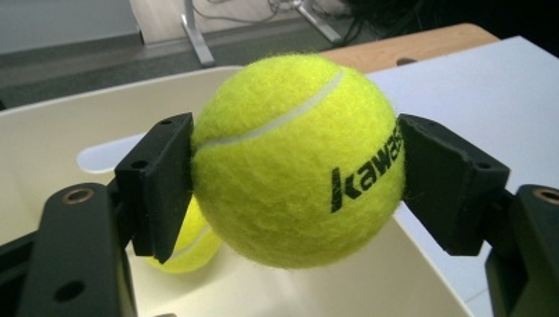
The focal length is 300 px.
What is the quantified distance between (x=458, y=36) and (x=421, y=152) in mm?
658

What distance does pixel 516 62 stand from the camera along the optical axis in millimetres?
523

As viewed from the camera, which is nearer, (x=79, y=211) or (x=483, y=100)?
(x=79, y=211)

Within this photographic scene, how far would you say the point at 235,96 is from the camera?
0.07 m

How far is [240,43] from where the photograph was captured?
67.72 inches

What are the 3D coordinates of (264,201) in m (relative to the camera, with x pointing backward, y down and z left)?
(-0.065, 0.009, 0.003)

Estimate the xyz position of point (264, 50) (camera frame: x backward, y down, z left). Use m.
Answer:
(-1.698, -0.610, 0.083)

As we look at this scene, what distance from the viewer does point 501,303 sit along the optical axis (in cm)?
6.6

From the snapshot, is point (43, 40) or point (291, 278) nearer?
point (291, 278)

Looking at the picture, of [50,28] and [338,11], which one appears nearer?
[50,28]

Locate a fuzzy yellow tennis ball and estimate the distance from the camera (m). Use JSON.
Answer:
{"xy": [296, 161], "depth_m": 0.062}

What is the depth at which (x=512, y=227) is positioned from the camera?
6.9 centimetres

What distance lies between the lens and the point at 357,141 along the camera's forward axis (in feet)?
0.21

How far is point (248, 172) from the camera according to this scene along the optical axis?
0.07m

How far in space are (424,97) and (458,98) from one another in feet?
0.18

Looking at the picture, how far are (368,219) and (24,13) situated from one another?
1.81 metres

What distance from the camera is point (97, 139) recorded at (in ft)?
0.61

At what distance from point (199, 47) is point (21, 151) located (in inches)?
61.02
